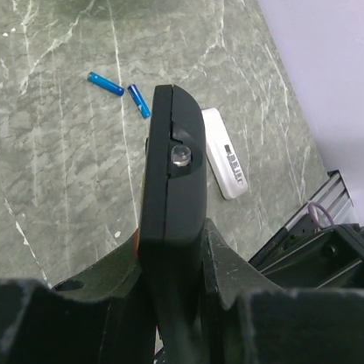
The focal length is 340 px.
Operator: Guess how far the spot at pixel (178, 43) is from the lens.
Robot: ~50.1 cm.
Operator: Of the spot at pixel (178, 235) and the table seen at (23, 171), which one is farther from the camera?
Robot: The table seen at (23, 171).
Operator: how far away is the spot at pixel (286, 16) from the camera in this shot
Robot: ~70.3 cm.
Operator: Ranking the spot at pixel (185, 202) and the spot at pixel (223, 188) by distance from the camera, which comes out farther?
Robot: The spot at pixel (223, 188).
Operator: Does the spot at pixel (359, 244) appear deeper in the image than the spot at pixel (311, 31)? Return a boolean.
Robot: False
